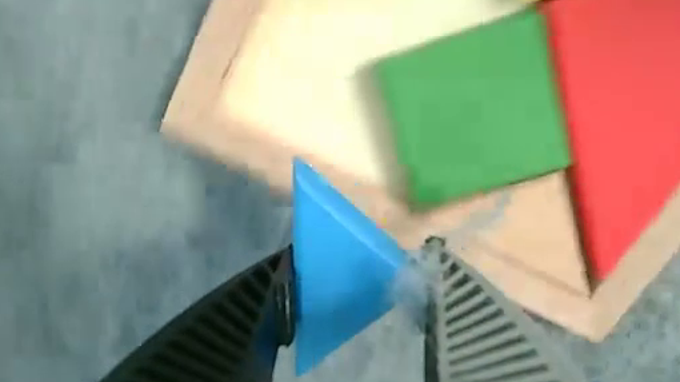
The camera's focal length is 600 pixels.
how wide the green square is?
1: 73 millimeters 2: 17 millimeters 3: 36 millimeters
3

